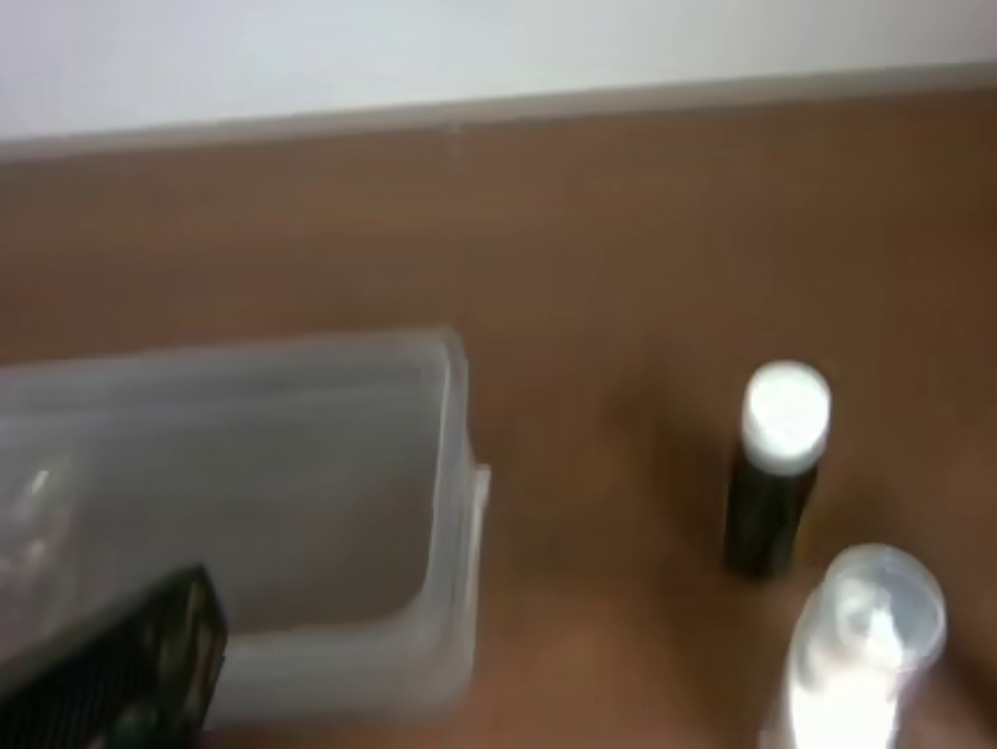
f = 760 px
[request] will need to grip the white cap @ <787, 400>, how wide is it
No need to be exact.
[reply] 3 cm.
